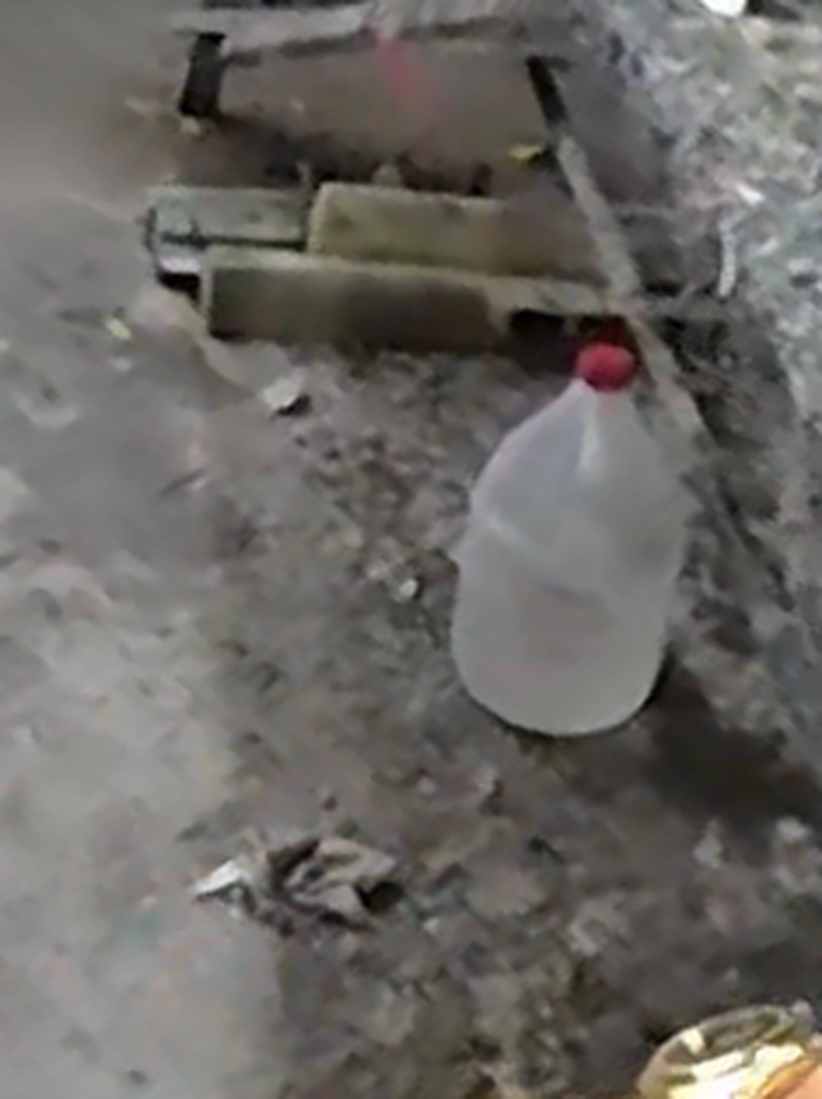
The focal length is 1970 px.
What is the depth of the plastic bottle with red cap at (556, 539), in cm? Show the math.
Edge pixels: (610, 342), (536, 732)
True size ≈ 30.6 cm
Apparent size = √((610 − 536)² + (732 − 342)²) = 397 px
Distance = focal length × true size ÷ apparent size = 1970 × 30.6 ÷ 397 = 151.8 cm
